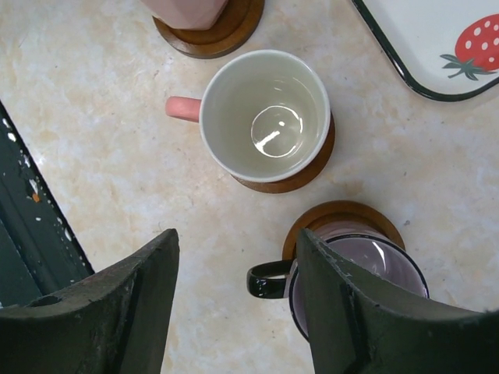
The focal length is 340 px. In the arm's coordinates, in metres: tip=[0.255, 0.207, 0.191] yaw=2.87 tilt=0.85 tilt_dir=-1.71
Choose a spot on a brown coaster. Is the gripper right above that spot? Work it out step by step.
Brown coaster: pixel (210, 43)
Going straight down, the gripper lands at: (269, 205)
Error right in the image ~ -0.054 m
Error up in the image ~ 0.152 m
Image right, in the arm's axes = (cos(yaw), sin(yaw)) = (cos(2.87), sin(2.87)) = (-0.963, 0.268)
Image up, in the arm's axes = (-sin(yaw), cos(yaw)) = (-0.268, -0.963)
Move = error right * image right + error up * image up = -0.054 * (-0.963, 0.268) + 0.152 * (-0.268, -0.963) = (0.011, -0.161) m
New position = tip + move = (0.255, 0.207) + (0.011, -0.161) = (0.266, 0.046) m
Distance to move = sqrt(0.011**2 + (-0.161)**2) = 0.161 m
Lined up (within 0.02 m)? 0.161 >= 0.02, so no
